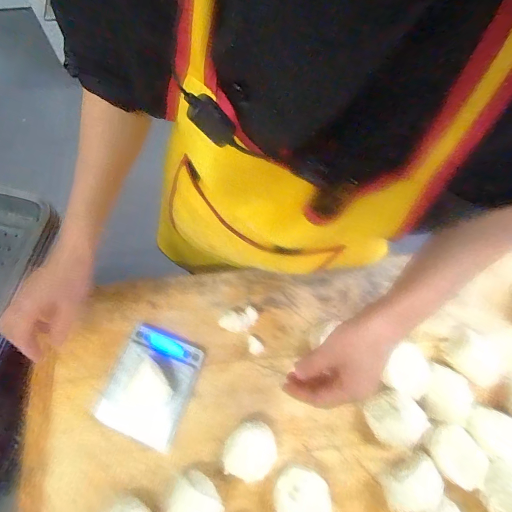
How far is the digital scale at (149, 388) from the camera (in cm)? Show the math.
Edges: (175, 334), (126, 436)
Physical size ~ 15.0 cm
Apparent size = sqrt((175 - 126)**2 + (436 - 334)**2) = 113 px
Focal length ~ 340 px
Depth = focal length * physical size / apparent size = 340 * 15.0 / 113 = 45.1 cm
